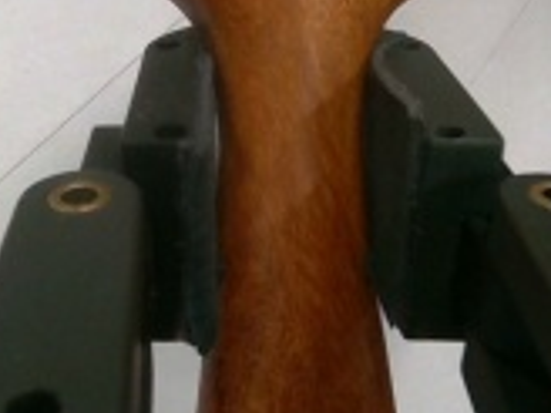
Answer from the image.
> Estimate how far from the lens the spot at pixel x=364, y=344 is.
About 8.7cm.
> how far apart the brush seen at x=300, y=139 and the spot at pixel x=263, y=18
About 1.7cm.
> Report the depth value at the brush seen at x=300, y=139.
About 9.0cm.
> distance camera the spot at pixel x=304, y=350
About 8.6cm.
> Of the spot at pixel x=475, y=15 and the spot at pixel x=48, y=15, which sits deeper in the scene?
The spot at pixel x=475, y=15.
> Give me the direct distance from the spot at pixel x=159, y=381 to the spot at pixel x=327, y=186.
About 11.4cm.
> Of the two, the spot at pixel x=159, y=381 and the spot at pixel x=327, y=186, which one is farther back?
The spot at pixel x=159, y=381.
